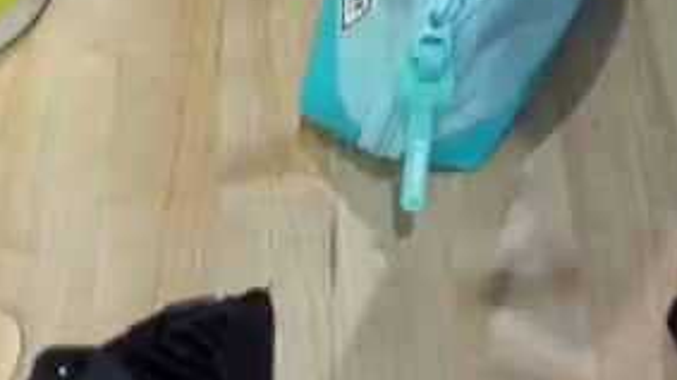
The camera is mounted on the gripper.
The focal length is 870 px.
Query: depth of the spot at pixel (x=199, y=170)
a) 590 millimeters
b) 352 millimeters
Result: b)
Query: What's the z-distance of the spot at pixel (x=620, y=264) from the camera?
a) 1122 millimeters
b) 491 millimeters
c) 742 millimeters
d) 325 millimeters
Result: d)
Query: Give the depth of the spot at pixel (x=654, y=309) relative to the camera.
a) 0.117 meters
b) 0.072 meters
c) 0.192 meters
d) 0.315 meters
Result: d)
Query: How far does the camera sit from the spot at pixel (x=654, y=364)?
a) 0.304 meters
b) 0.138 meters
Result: a)
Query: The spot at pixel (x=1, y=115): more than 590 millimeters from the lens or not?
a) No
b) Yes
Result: a)
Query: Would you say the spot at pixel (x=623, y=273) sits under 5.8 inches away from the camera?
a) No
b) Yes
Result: a)
